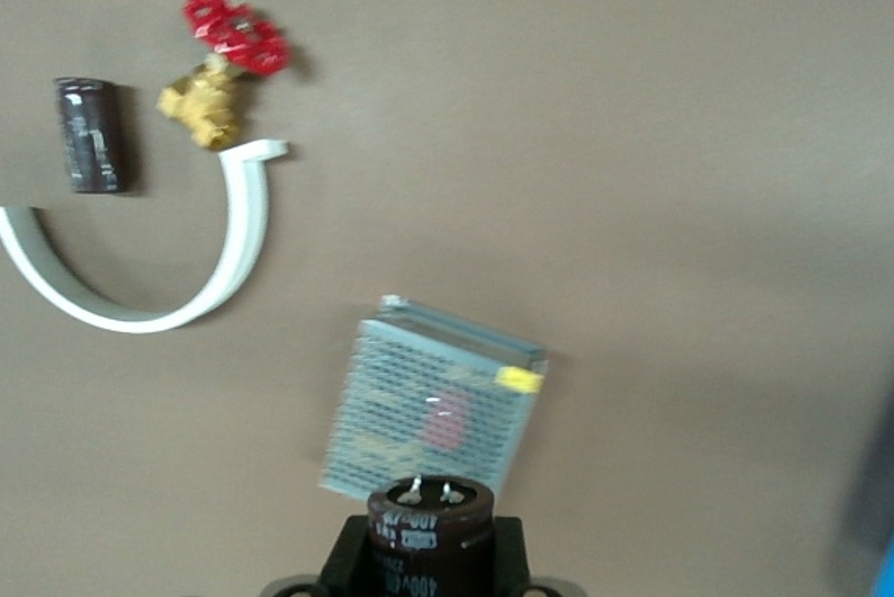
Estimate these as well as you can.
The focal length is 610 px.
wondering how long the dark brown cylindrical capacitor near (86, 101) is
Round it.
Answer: Approximately 6 cm
